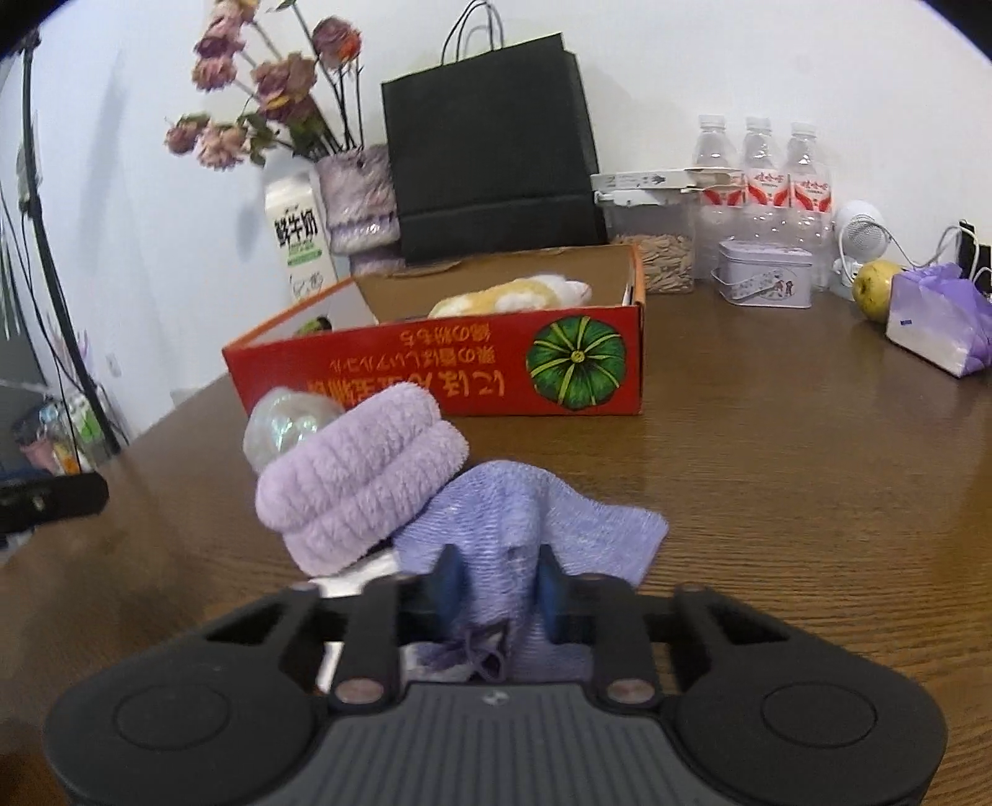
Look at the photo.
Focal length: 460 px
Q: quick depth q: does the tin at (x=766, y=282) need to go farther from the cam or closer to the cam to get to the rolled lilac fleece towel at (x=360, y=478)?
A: Closer
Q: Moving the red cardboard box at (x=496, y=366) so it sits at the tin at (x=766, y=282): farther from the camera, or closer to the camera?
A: Farther
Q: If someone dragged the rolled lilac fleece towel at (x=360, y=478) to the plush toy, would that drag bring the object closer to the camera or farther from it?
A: Farther
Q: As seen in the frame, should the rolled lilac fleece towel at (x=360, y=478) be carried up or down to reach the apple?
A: Up
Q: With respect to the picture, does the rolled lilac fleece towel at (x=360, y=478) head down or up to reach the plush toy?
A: Up
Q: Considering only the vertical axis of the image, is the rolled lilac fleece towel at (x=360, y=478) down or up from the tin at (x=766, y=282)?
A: Down
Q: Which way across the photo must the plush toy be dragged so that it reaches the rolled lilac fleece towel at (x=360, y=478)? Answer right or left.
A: Left
